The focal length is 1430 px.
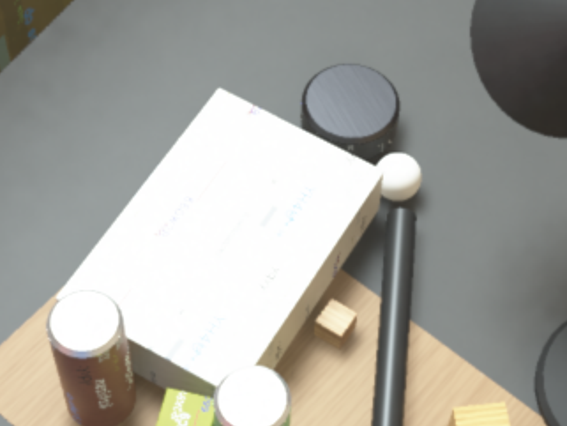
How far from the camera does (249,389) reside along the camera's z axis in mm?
975

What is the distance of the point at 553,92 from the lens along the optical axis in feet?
3.236

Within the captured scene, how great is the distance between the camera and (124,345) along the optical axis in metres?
1.019

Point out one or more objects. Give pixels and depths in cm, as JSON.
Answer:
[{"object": "box", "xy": [230, 244], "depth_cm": 111.9}, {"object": "cube", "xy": [334, 324], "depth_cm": 112.5}]

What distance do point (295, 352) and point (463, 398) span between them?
13.8 centimetres

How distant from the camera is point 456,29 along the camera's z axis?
1316mm

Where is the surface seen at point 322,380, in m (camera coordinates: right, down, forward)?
(0.031, 0.132, 1.126)

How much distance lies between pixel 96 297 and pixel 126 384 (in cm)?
8.5

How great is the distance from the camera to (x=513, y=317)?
1.160 metres

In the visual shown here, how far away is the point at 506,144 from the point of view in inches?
49.20

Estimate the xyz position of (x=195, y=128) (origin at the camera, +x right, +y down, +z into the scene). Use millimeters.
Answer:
(-72, -69, 1176)

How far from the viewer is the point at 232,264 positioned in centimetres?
111.0

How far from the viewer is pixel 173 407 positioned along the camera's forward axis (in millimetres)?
1064

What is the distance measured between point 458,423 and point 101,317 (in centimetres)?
27.8
